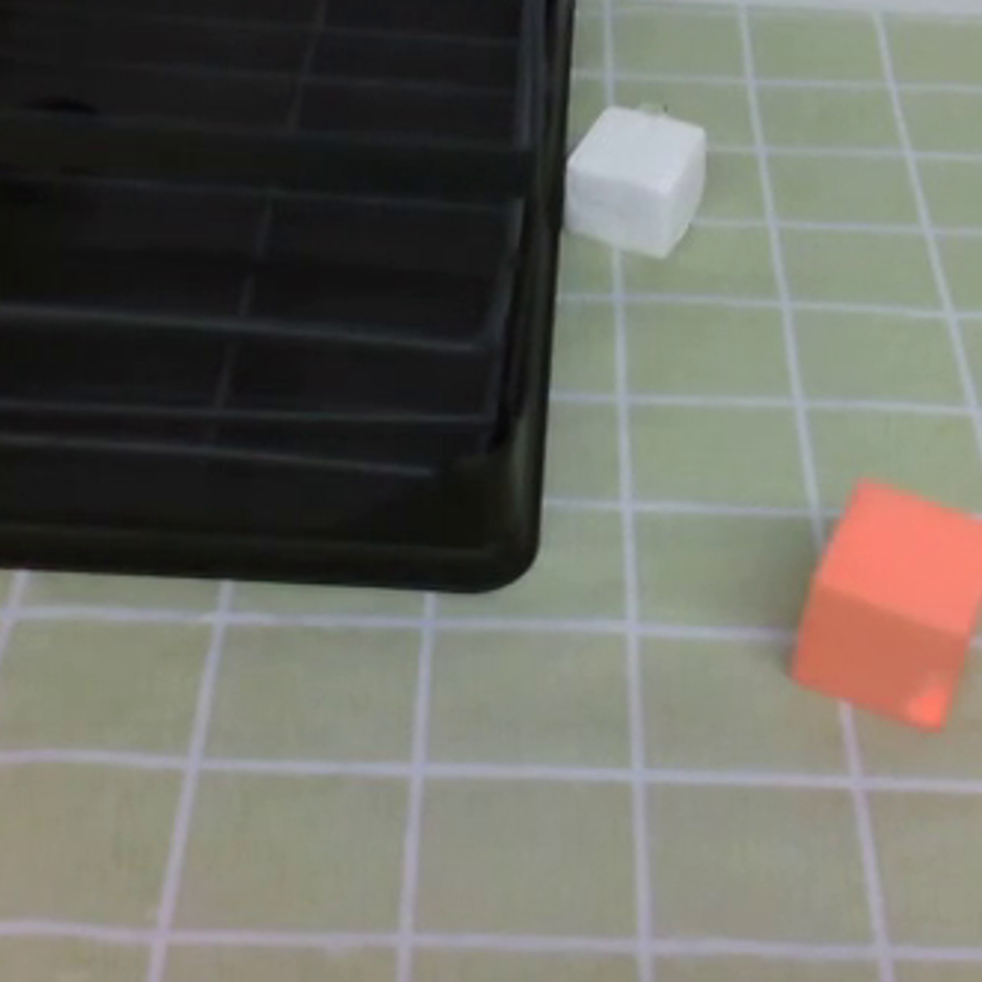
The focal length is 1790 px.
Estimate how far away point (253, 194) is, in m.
0.568
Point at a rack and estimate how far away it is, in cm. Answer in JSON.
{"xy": [232, 241], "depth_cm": 55.1}
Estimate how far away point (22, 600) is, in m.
0.451
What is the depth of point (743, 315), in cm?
55.5
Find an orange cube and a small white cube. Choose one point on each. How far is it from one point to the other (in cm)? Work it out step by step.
Orange cube: at (897, 597), depth ≈ 41.4 cm
Small white cube: at (636, 179), depth ≈ 56.2 cm
Gap in the image plane ≈ 12.0 cm
Depth gap = 56.2 - 41.4 = 14.8 cm
Total distance = sqrt(gap in the image plane^2 + depth gap^2) = sqrt(12.0^2 + 14.8^2) = 19.1 cm
